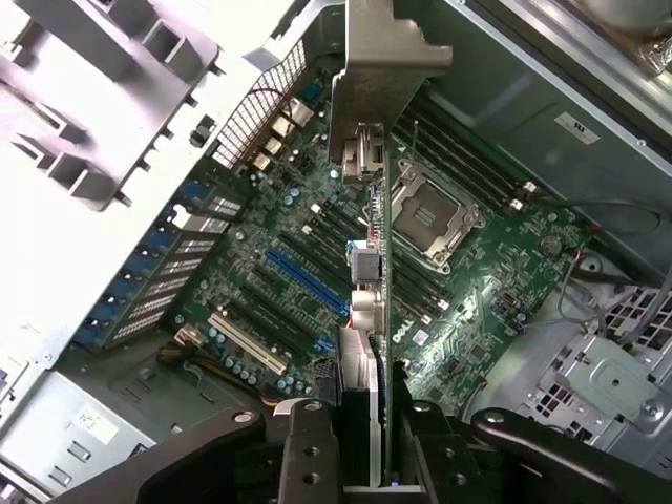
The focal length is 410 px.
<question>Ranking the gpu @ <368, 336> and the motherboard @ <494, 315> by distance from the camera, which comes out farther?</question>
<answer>motherboard</answer>
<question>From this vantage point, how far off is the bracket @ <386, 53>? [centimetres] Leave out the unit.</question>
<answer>9.3</answer>
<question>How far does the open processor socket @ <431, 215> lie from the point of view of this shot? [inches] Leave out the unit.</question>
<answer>15.5</answer>
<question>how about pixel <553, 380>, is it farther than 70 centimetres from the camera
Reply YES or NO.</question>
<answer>NO</answer>
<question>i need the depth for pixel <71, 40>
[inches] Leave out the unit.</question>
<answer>12.9</answer>
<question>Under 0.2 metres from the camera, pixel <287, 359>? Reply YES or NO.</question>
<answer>NO</answer>
